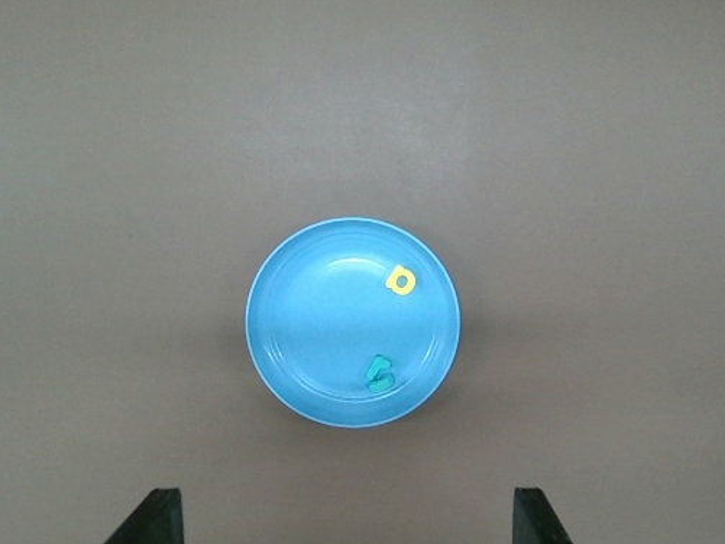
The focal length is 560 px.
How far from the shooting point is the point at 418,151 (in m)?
0.52

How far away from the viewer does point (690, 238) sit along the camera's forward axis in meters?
0.53

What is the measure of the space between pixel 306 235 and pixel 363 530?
30.4 centimetres

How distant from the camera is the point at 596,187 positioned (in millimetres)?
523

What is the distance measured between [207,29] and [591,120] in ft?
1.19

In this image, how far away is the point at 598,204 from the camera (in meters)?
0.52

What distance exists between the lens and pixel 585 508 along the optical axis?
0.55 metres

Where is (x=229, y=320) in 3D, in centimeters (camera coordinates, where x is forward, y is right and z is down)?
(54.4, -12.8, 4.7)

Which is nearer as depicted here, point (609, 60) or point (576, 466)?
point (609, 60)

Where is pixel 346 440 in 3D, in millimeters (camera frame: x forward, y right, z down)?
(553, -16, 168)

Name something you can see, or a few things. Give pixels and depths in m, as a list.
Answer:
- blue plate (330, 327): 0.538 m

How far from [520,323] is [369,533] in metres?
0.26

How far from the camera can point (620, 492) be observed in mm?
552

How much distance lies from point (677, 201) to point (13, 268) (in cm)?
63.6

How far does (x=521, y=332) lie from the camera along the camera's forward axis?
538mm

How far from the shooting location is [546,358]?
0.54 meters
